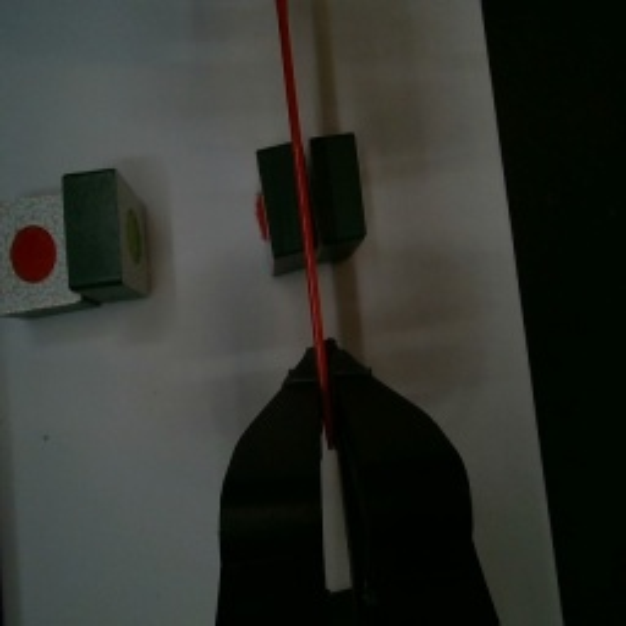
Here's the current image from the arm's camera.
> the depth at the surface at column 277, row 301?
About 19 centimeters
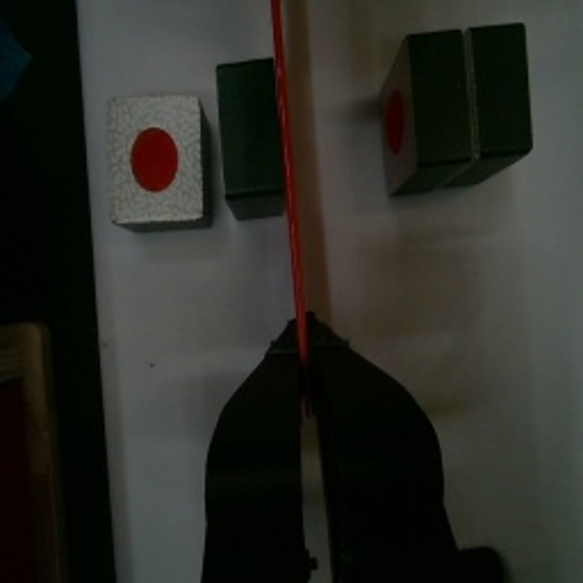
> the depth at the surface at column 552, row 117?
About 15 centimeters
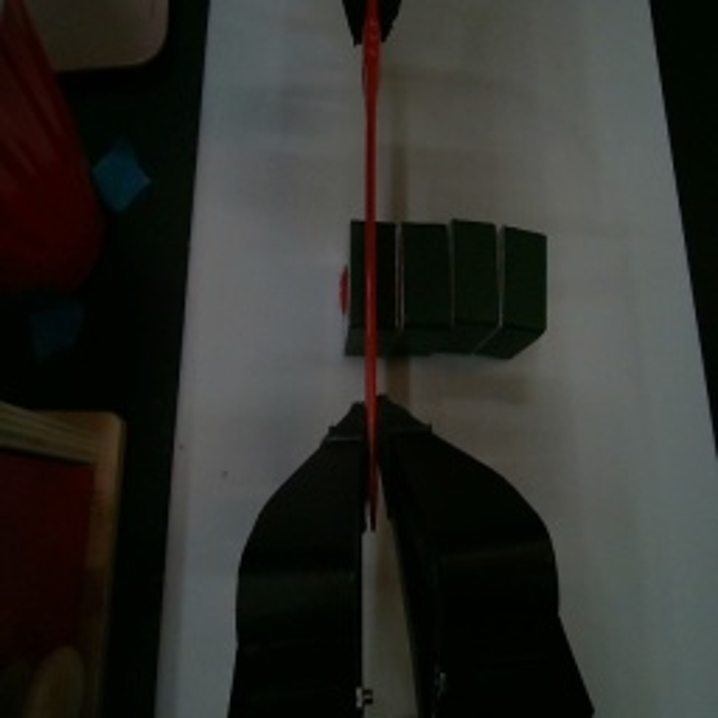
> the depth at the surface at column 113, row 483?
About 19 centimeters
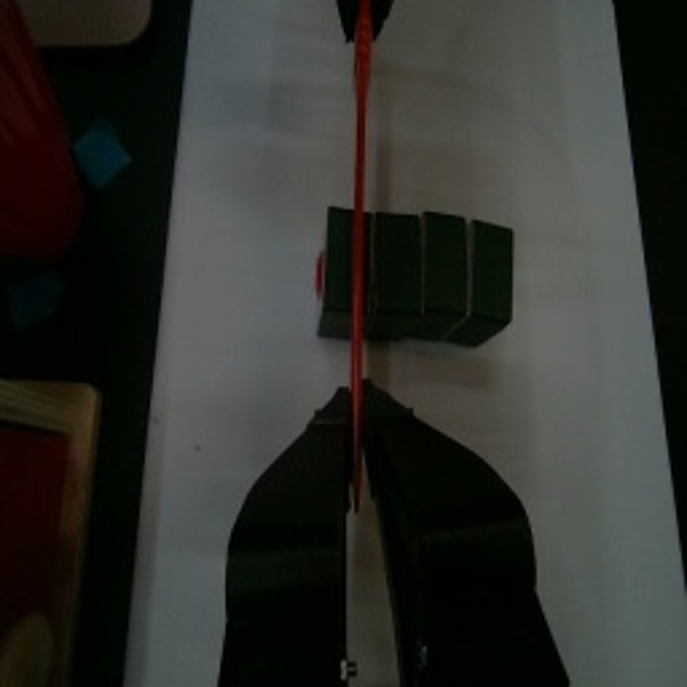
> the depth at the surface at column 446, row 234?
About 18 centimeters
